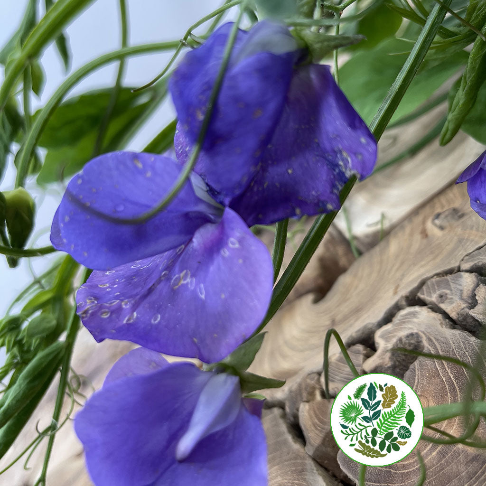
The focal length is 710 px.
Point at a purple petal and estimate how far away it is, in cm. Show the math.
Pixel: (185, 294)
Edge pixels: (83, 322), (271, 270)
Apparent size = √((271 − 83)² + (322 − 270)²) = 195 px
True size ≈ 3.6 cm
Distance = focal length × true size ÷ apparent size = 710 × 3.6 ÷ 195 = 13.1 cm
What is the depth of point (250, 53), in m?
0.127
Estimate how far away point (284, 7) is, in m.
0.132
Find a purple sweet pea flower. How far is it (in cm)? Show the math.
Pixel: (162, 259)
Edge pixels: (70, 181), (249, 335)
Apparent size = √((249 − 70)² + (335 − 181)²) = 236 px
True size ≈ 4.4 cm
Distance = focal length × true size ÷ apparent size = 710 × 4.4 ÷ 236 = 13.2 cm
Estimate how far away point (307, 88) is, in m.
0.133
